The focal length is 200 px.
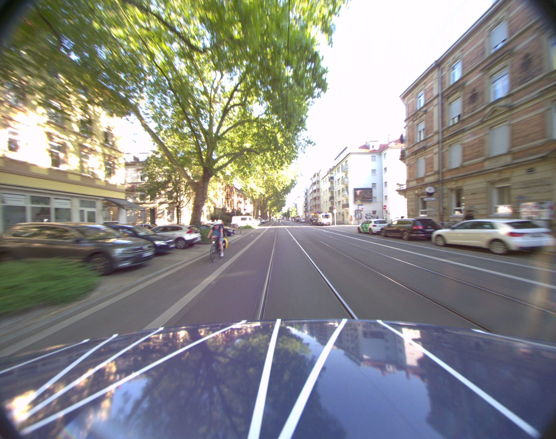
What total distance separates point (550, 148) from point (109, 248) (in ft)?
69.2

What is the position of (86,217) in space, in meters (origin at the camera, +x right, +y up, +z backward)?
(-17.23, 0.36, -17.45)

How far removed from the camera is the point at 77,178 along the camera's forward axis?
54.9 feet

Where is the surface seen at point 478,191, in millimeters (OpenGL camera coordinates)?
(14765, 2250, -14424)

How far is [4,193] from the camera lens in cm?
1227

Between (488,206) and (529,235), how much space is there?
29.2ft

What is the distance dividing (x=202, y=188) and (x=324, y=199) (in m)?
50.5

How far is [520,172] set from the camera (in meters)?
11.9

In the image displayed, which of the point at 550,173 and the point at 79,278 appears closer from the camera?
the point at 79,278

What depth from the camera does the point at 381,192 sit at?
38743 mm

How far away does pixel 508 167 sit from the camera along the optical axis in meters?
12.3

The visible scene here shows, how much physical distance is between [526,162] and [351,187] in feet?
92.1

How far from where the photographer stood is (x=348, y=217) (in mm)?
41737

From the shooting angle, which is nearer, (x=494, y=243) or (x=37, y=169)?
(x=494, y=243)

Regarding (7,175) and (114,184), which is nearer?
(7,175)

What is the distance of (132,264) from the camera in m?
6.34

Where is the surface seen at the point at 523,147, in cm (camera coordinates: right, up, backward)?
(1472, 446, -1177)

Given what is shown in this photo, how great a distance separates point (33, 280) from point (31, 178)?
15887mm

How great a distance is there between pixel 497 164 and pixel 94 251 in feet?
72.2

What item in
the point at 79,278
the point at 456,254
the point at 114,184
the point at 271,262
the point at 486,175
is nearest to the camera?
the point at 79,278

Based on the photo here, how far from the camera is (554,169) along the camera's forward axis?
1040 cm

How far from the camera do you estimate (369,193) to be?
3835cm

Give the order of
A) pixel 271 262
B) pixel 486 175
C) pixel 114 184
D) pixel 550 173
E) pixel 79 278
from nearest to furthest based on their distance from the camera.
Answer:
pixel 79 278 → pixel 271 262 → pixel 550 173 → pixel 486 175 → pixel 114 184
